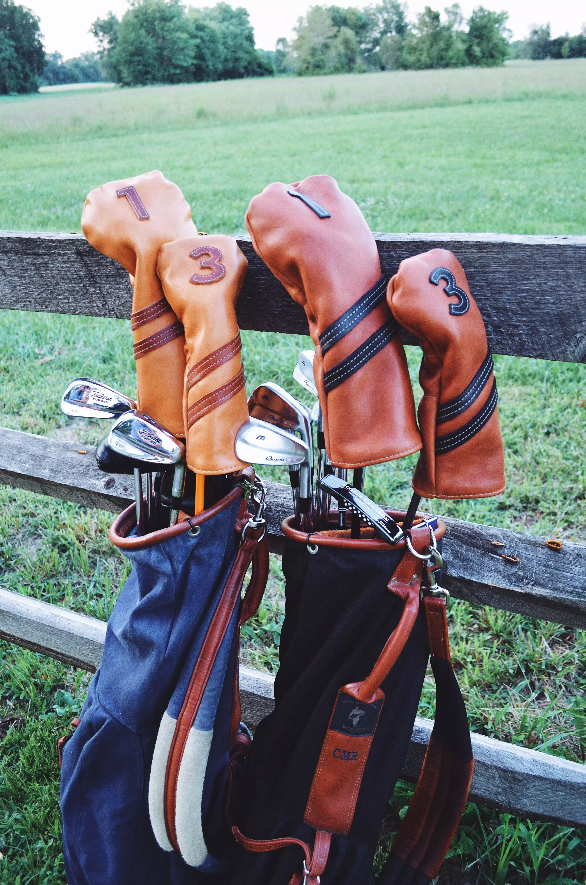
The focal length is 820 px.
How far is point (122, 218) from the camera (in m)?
0.924
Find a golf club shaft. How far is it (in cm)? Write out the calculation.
Pixel: (358, 486)
Opposite edges: (355, 537), (358, 467)
Size in the image = √((358 - 355)² + (537 - 467)²) = 70 px
True size ≈ 8.1 cm
Distance from the camera = focal length × true size / size in the image = 820 × 8.1 / 70 = 94.9 cm
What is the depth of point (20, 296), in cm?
125.0
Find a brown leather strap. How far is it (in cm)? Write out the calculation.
Pixel: (203, 673)
Opposite edges: (171, 843), (250, 530)
Size in the image = √((250 - 171)² + (843 - 530)²) = 323 px
True size ≈ 38.2 cm
Distance from the camera = focal length × true size / size in the image = 820 × 38.2 / 323 = 97.0 cm
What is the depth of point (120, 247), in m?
0.934
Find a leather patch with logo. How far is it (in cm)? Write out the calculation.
Pixel: (343, 762)
Opposite edges: (325, 829), (378, 689)
Size in the image = √((378 - 325)² + (829 - 689)²) = 150 px
True size ≈ 17.4 cm
Distance from the camera = focal length × true size / size in the image = 820 × 17.4 / 150 = 95.1 cm
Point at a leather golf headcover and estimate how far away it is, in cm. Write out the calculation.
Pixel: (339, 316)
Opposite edges: (297, 183), (389, 459)
Size in the image = √((389 - 297)² + (459 - 183)²) = 291 px
True size ≈ 29.8 cm
Distance from the camera = focal length × true size / size in the image = 820 × 29.8 / 291 = 84.0 cm
